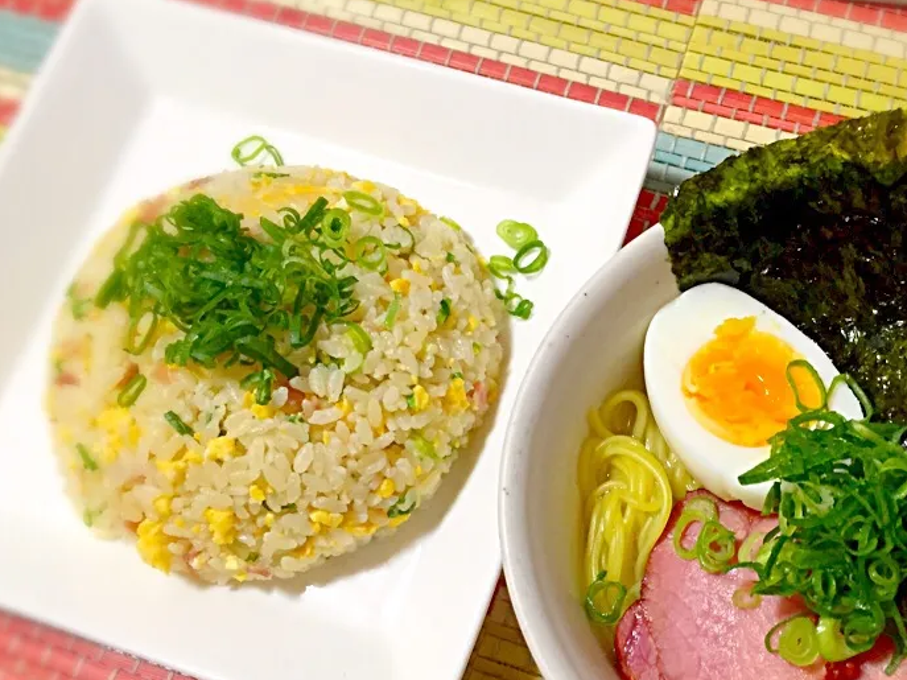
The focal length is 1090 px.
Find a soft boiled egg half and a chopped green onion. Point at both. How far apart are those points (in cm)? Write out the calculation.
Soft boiled egg half: pixel (729, 384), depth ≈ 25.9 cm
Chopped green onion: pixel (879, 530), depth ≈ 22.9 cm
Difference across the image ≈ 4.3 cm
Depth difference = 25.9 - 22.9 = 3.0 cm
Distance = sqrt(difference across the image^2 + depth difference^2) = sqrt(4.3^2 + 3.0^2) = 5.2 cm
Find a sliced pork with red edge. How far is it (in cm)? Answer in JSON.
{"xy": [716, 648], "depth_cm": 24.6}
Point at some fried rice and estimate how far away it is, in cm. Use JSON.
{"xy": [309, 417], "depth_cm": 30.1}
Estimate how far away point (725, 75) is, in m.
0.34
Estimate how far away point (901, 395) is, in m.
0.26
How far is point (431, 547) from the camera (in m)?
0.31
